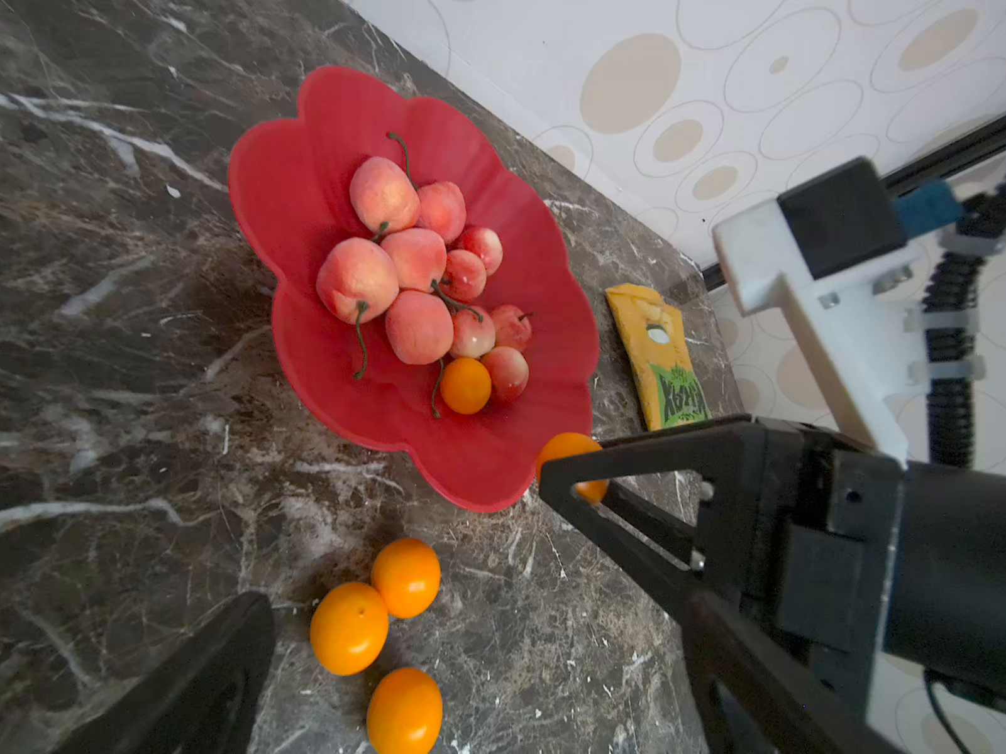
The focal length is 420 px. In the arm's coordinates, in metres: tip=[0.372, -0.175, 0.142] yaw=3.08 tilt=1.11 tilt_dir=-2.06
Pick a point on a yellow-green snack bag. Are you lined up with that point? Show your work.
Yellow-green snack bag: at (647, 320)
Going straight down, the gripper lands at: (284, 614)
Gap right in the image ≈ 0.336 m
Gap up in the image ≈ 0.274 m
Image right, in the arm's axes = (cos(yaw), sin(yaw)) = (cos(3.08), sin(3.08)) = (-0.998, 0.062)
Image up, in the arm's axes = (-sin(yaw), cos(yaw)) = (-0.062, -0.998)
Move = gap right × image right + gap up × image up = 0.336 × (-0.998, 0.062) + 0.274 × (-0.062, -0.998) = (-0.352, -0.253) m
Goal = tip + move = (0.372, -0.175) + (-0.352, -0.253) = (0.020, -0.428) m
Length of the move = √((-0.352)² + (-0.253)²) = 0.433 m
Lined up (within 0.02 m)? 0.433 ≥ 0.02, so no
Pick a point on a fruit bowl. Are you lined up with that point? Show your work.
Fruit bowl: at (295, 161)
Going straight down, the gripper lands at: (284, 614)
Gap right in the image ≈ -0.048 m (as if seen from straight overhead; perspective puts the point's pixel right of the landing spot)
Gap up in the image ≈ 0.189 m
Image right, in the arm's axes = (cos(yaw), sin(yaw)) = (cos(3.08), sin(3.08)) = (-0.998, 0.062)
Image up, in the arm's axes = (-sin(yaw), cos(yaw)) = (-0.062, -0.998)
Move = gap right × image right + gap up × image up = -0.048 × (-0.998, 0.062) + 0.189 × (-0.062, -0.998) = (0.036, -0.192) m
Goal = tip + move = (0.372, -0.175) + (0.036, -0.192) = (0.408, -0.367) m
Length of the move = √(0.036² + (-0.192)²) = 0.195 m
Lined up (within 0.02 m)? 0.195 ≥ 0.02, so no
